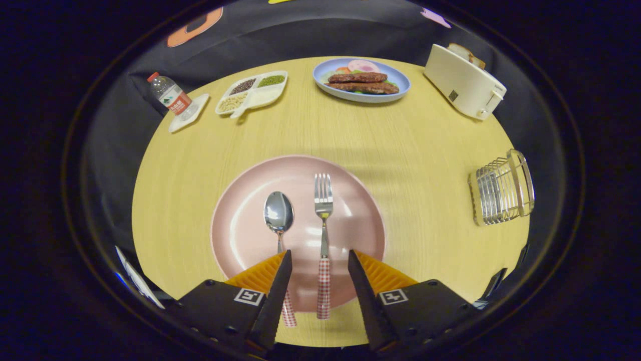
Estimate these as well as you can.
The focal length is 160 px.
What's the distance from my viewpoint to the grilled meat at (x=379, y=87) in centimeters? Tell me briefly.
Maybe 21.9 cm.
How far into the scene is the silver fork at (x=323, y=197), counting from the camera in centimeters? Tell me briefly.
18.9 cm.
